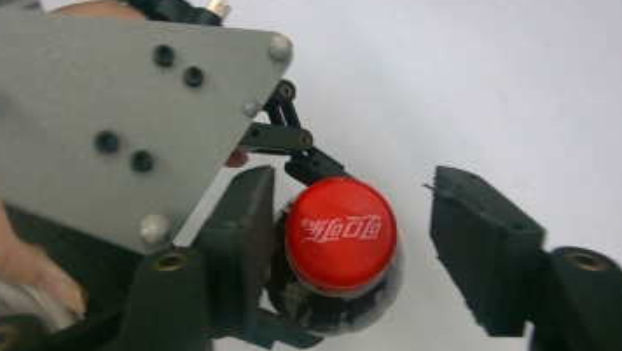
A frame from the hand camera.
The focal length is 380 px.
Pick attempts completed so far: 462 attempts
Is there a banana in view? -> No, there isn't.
what is distance of point (x=147, y=75) to the camera
Round it. -> 0.06 meters
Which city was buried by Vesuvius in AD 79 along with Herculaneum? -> Pompeii
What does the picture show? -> A bottle with a red cap, seen from above, sits between the black jaws of a gripper with a grey metal plate.
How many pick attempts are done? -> 462 attempts
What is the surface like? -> It is a plain, whitish surface.
Estimate the camera's range to point (x=352, y=151). Round it. -> 0.31 meters
Give me the depth of the cap located at (x=341, y=234). Round it. -> 0.09 meters
Estimate depth: point (x=6, y=226). Round it. -> 0.09 meters
